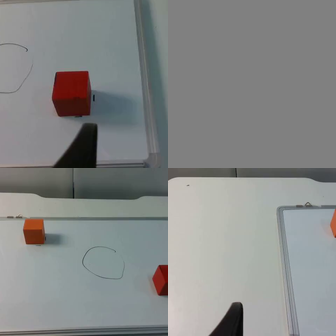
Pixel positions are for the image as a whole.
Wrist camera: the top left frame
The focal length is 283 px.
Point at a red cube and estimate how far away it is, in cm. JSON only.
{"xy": [71, 92], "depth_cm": 40.1}
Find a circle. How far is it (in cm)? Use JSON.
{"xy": [1, 67], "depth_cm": 51.3}
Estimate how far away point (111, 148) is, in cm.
40.4
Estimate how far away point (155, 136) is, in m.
0.414
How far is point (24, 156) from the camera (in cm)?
40.5
